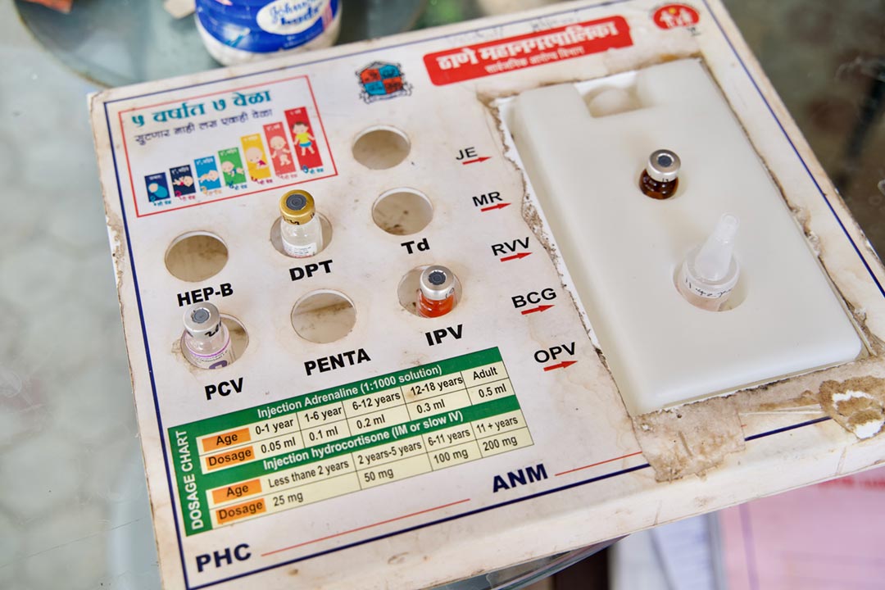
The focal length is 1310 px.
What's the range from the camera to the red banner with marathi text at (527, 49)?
66.0 cm
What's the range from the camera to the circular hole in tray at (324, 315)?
62.4 cm
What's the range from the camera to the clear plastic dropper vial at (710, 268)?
57.2 cm
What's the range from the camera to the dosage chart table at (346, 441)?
55.4 cm
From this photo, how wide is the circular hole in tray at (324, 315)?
3.0 cm
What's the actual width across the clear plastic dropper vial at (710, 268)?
2.4 cm
